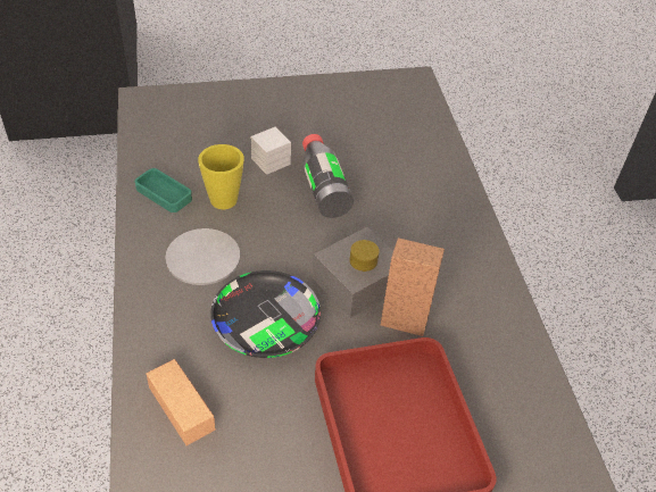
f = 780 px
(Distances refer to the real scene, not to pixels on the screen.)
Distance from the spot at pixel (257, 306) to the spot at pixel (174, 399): 183 millimetres
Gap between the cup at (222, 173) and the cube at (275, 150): 55 millimetres
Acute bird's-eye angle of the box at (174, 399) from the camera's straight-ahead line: 39°
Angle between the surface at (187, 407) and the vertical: 90°
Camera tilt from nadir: 44°
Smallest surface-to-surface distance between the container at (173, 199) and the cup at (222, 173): 23 millimetres
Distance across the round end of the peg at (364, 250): 35 millimetres
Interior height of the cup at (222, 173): 75 millimetres
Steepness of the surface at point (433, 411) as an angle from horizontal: 0°
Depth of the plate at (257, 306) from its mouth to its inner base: 16 millimetres
